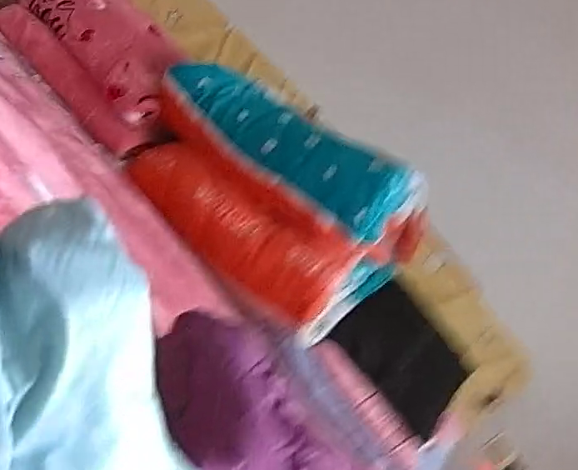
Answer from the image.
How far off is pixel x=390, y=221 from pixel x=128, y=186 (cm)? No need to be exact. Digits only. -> 56
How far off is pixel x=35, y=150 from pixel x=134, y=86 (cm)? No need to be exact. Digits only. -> 64
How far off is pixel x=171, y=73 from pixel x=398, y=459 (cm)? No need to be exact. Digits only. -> 105
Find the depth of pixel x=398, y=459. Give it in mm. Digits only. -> 1355
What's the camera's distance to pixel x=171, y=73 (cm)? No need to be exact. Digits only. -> 144
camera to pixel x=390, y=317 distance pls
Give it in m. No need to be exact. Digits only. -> 1.51
